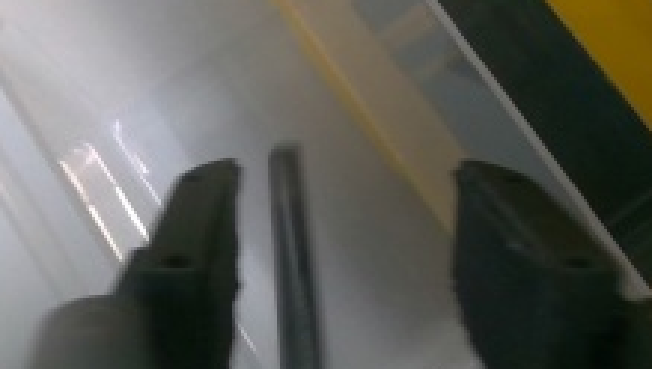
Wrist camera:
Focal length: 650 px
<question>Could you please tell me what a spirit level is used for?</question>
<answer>A spirit level is used to check whether a surface is perfectly horizontal or vertical.</answer>
<question>depth check: the surface at (x=272, y=322) beyond the surface at (x=189, y=290)? (yes/no)</question>
<answer>Yes</answer>
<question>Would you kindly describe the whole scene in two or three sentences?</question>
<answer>Two dark gripper fingers reach in from the lower left and lower right, with a thin dark rod standing between them. Behind them is a smooth, shiny grey surface with bright reflections on the left and a faint yellowish diagonal band. Dark and bright yellow areas fill the upper right, and the picture is rather blurry.</answer>
<question>quick q: the surface at (x=236, y=40) under 9 cm from the cam? (yes/no)</question>
<answer>No</answer>
<question>Estimate the distance that separates the thin black rod seen at (x=296, y=275) and the surface at (x=189, y=290).</question>
<answer>Estimated: 11.3 cm.</answer>
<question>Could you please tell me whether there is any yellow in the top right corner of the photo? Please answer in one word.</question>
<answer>Yes</answer>
<question>need distance the surface at (x=272, y=322) to the surface at (x=236, y=40)</question>
<answer>Around 9.1 cm.</answer>
